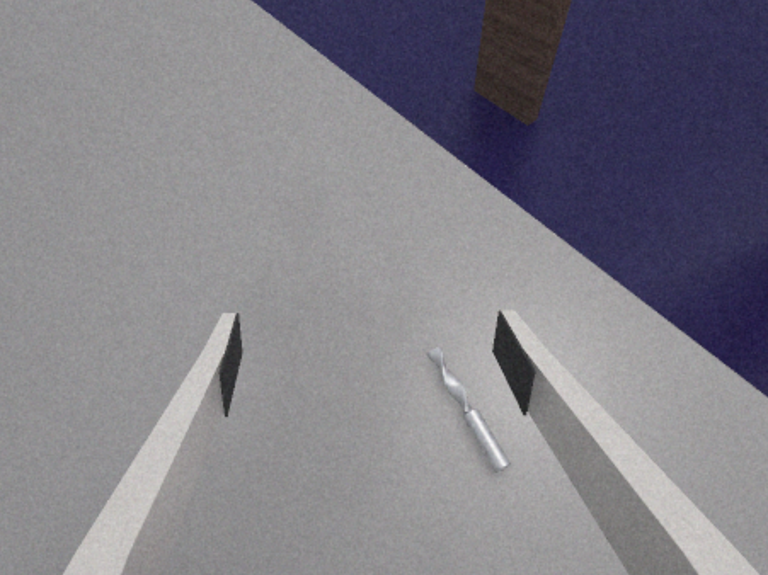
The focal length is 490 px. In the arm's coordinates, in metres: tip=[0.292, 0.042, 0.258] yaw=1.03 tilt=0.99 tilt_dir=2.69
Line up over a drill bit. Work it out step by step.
Drill bit: at (472, 415)
Spot straight below the gripper: (392, 441)
Error right in the picture ≈ 0.050 m
Error up in the picture ≈ 0.012 m
Picture right, in the arm's axes = (cos(yaw), sin(yaw)) = (cos(1.03), sin(1.03)) = (0.515, 0.857)
Picture up, in the arm's axes = (-sin(yaw), cos(yaw)) = (-0.857, 0.515)
Move = error right × picture right + error up × picture up = 0.050 × (0.515, 0.857) + 0.012 × (-0.857, 0.515) = (0.015, 0.049) m
Goal = tip + move = (0.292, 0.042) + (0.015, 0.049) = (0.307, 0.091) m
Distance to move = √(0.015² + 0.049²) = 0.051 m
Lined up before moving (within 0.02 m)? 0.051 ≥ 0.02, so no
